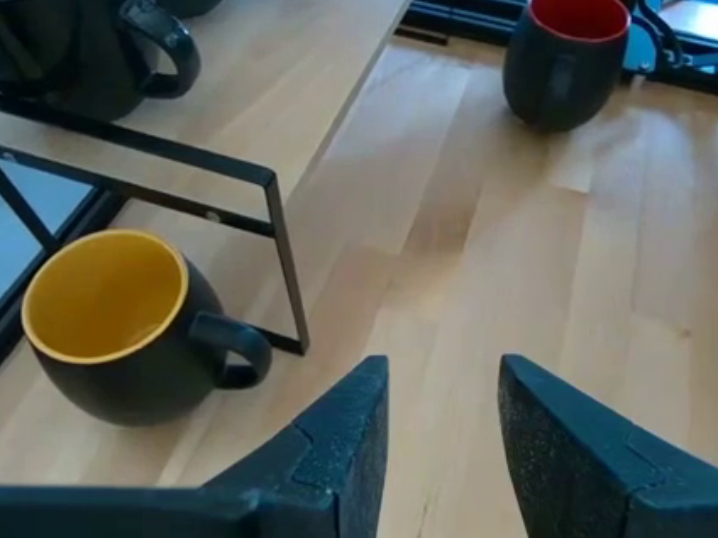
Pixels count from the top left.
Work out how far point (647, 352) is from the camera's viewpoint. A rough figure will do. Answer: 0.40m
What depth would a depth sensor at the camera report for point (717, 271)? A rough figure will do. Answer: 0.44m
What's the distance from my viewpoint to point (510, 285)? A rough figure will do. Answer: 0.43m
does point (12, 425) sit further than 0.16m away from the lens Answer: yep
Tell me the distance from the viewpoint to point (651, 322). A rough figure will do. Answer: 0.41m
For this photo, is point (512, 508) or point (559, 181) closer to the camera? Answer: point (512, 508)
